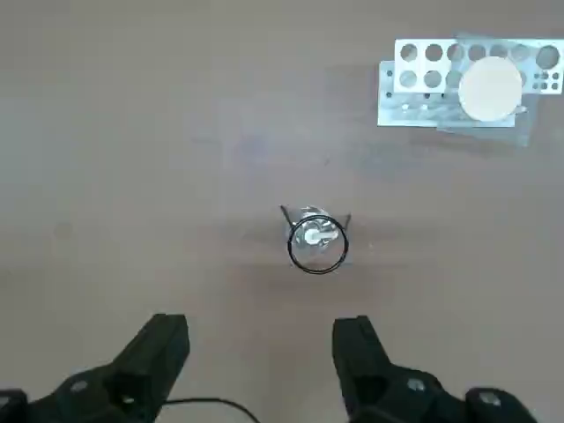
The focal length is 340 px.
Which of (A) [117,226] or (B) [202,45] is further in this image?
(A) [117,226]

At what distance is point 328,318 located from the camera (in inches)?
23.61

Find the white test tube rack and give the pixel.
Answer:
(415, 79)

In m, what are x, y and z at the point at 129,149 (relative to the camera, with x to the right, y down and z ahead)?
(-0.262, -0.111, 0.571)

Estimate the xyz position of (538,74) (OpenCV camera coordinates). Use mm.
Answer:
(334, -186, 446)

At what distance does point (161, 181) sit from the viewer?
0.58 metres

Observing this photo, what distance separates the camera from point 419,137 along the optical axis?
0.56 m

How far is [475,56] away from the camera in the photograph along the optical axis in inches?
17.52

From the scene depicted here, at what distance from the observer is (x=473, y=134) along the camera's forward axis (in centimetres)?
55.2

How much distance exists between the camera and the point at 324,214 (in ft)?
1.89

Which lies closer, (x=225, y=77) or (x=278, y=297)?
(x=225, y=77)

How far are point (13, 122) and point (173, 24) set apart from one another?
318 mm

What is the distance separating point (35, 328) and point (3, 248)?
154 mm

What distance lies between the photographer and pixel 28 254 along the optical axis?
59.9cm

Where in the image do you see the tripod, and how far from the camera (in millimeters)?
(318, 239), 479 millimeters

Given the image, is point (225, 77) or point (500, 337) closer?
point (225, 77)

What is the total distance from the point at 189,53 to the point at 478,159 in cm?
50.3

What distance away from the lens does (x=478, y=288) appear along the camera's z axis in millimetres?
585

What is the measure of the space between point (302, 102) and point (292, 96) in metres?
0.02
